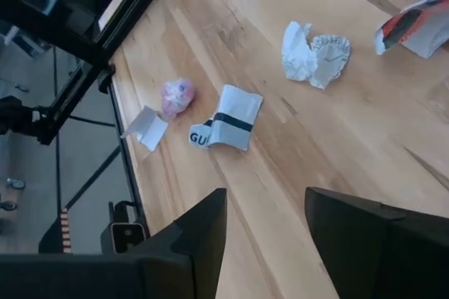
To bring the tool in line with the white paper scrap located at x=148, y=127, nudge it left.
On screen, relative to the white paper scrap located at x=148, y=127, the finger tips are lower.
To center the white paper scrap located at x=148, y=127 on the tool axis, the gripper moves 15 centimeters to the left and 5 centimeters down.
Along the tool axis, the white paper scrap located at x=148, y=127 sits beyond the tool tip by 30 centimeters.
